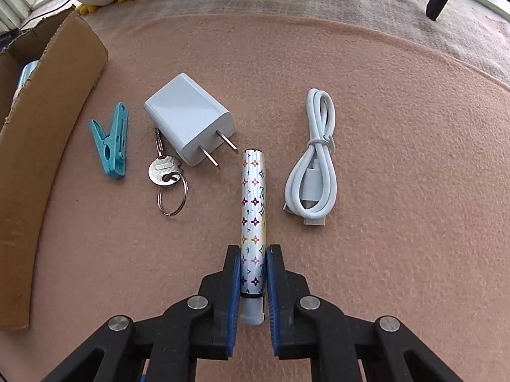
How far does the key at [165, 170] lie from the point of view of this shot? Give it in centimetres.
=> Depth: 14.7 cm.
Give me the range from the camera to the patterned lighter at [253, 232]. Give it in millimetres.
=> It's about 117 mm away.
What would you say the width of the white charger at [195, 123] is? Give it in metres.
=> Approximately 0.034 m.
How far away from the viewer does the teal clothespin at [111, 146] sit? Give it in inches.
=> Estimated at 5.8 in.
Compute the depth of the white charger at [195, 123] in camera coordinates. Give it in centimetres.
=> 13.1 cm.
